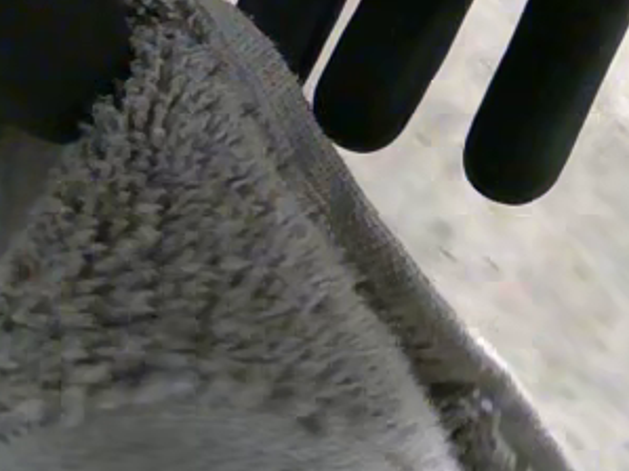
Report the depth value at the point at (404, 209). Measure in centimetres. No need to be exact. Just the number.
62
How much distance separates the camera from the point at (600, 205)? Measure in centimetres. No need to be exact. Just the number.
59
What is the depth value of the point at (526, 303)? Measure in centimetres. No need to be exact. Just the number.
60
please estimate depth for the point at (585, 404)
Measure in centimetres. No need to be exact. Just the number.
59
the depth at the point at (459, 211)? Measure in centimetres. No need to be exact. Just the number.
61
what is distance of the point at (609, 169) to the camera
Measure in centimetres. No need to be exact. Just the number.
58
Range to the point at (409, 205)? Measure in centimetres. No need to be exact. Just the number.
62
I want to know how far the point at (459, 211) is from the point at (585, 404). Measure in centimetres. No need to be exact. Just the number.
16
